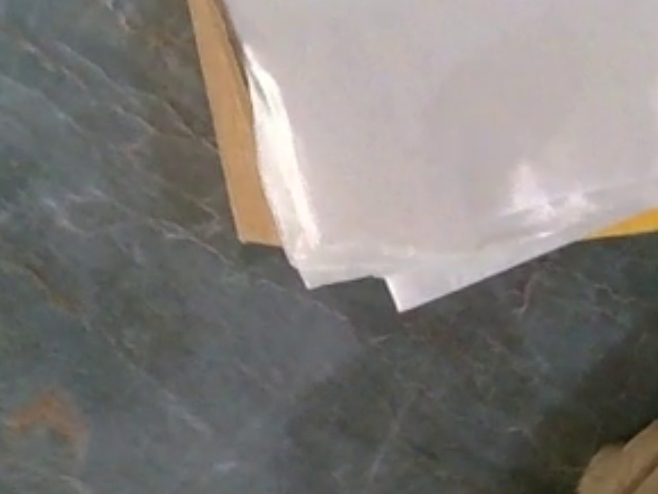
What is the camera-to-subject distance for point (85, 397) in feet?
0.740

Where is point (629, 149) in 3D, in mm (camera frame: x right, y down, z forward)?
(68, -22, 197)

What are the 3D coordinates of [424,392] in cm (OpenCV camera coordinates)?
(2.8, 4.2, 25.7)

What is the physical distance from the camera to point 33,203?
21.9 cm

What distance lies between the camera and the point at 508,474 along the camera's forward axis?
268 mm

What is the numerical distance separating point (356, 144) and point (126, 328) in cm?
8.4

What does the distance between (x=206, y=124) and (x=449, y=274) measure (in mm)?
81

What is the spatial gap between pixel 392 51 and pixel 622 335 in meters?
0.136

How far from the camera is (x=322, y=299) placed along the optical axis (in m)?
0.245

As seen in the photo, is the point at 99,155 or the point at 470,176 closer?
the point at 470,176

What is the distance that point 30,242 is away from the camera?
0.219 meters

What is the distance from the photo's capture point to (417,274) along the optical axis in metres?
0.183

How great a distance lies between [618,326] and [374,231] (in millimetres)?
138

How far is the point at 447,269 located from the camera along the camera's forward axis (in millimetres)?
185

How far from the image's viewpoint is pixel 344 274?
6.71 inches

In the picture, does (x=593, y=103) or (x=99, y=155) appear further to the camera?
(x=99, y=155)

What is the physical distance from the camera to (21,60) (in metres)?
0.217

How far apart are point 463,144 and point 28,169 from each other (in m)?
0.103

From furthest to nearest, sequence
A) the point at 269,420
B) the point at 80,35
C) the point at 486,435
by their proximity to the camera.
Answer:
the point at 486,435, the point at 269,420, the point at 80,35

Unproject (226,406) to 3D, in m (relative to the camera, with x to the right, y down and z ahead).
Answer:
(-0.026, 0.042, 0.237)

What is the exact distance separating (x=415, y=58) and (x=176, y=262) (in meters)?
0.080

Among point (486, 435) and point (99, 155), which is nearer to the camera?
point (99, 155)

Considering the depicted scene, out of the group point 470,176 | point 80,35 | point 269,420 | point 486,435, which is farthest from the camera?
point 486,435
